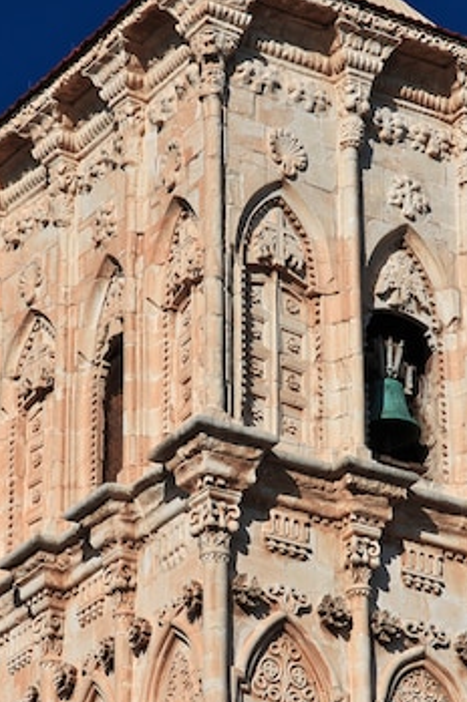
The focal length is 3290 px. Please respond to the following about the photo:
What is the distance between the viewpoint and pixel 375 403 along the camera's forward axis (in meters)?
34.8

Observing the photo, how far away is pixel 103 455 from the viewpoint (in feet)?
117

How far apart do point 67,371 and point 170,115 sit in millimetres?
3112

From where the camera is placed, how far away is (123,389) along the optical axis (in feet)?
115

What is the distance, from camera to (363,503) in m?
33.4

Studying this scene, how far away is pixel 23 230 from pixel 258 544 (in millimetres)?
6820

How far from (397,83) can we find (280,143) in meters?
1.97

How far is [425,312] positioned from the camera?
35.7 m

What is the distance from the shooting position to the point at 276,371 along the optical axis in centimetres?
3409

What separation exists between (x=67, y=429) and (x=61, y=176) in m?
3.05

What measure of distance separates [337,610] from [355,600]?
0.85 feet

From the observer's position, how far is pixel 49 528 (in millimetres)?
35529

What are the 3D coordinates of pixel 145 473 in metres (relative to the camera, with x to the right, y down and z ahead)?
(-0.90, 1.26, 33.73)

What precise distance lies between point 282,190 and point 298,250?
677 millimetres

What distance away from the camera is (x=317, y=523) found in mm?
33499

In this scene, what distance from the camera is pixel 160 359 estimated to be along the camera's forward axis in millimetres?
34934

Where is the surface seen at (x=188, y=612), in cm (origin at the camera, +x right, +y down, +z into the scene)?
(-45, 260, 3267)

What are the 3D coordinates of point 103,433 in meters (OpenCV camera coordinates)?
(-1.42, 0.90, 35.94)
